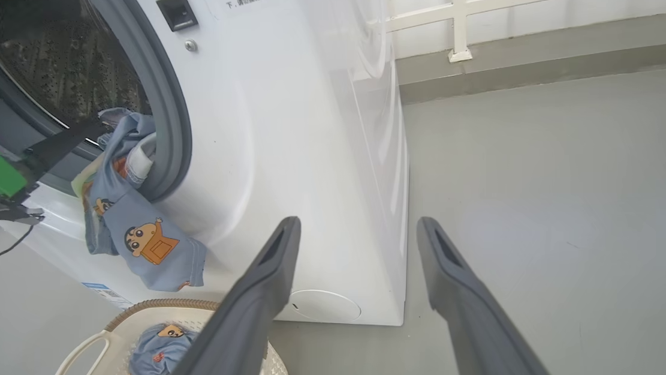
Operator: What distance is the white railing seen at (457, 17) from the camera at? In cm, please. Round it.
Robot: 80
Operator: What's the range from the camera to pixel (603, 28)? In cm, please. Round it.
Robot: 81
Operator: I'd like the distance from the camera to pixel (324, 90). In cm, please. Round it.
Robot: 19
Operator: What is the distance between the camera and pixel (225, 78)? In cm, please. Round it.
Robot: 22
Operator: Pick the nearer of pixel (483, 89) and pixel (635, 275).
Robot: pixel (635, 275)
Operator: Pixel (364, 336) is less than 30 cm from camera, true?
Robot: no
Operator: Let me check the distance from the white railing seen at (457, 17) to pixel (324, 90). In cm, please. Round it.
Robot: 83
